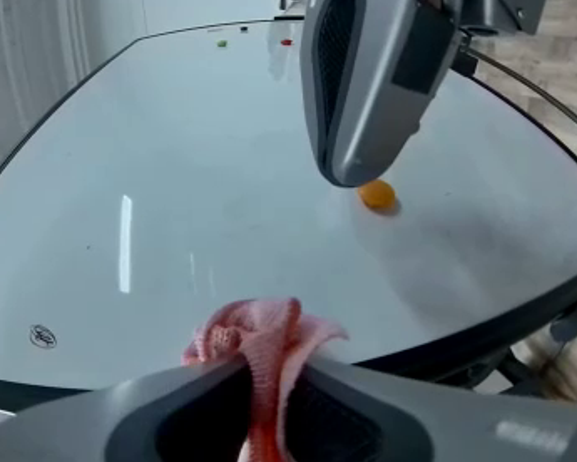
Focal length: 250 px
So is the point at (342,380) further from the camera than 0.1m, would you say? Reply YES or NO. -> NO
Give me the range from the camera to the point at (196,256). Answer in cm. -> 15.2cm
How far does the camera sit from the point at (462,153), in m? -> 0.238m
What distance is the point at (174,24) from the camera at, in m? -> 1.868m
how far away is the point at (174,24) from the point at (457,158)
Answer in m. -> 2.815m
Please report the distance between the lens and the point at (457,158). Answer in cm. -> 23.0cm
